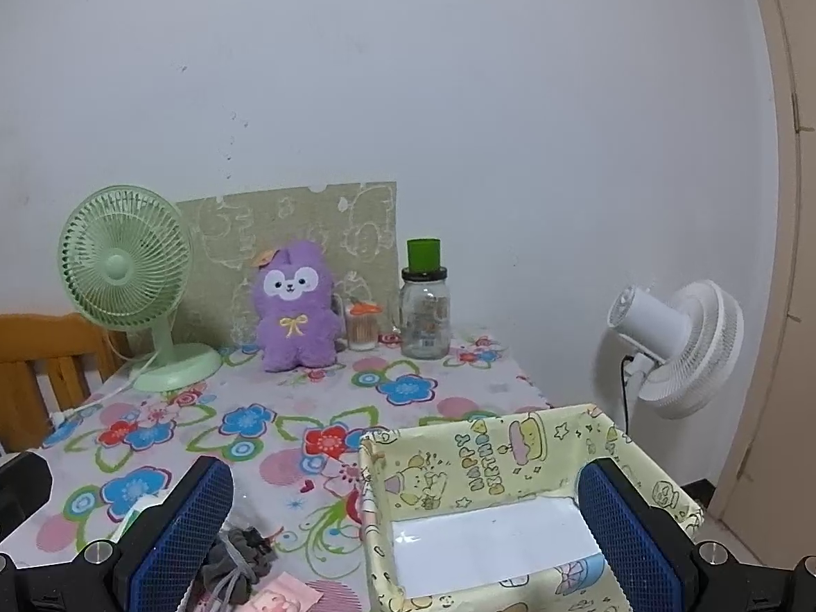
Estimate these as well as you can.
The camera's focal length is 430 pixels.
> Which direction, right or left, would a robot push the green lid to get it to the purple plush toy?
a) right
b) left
b
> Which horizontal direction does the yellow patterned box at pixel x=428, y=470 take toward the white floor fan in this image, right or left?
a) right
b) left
a
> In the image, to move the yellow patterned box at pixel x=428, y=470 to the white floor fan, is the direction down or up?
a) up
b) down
a
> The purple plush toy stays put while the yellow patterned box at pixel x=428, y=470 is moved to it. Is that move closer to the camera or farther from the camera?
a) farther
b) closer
a
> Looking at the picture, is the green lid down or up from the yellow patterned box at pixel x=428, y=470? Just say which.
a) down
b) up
b
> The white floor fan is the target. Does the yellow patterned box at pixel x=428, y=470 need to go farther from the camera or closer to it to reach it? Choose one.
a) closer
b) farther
b
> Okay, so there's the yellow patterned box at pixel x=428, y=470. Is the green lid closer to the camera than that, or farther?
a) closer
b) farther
b
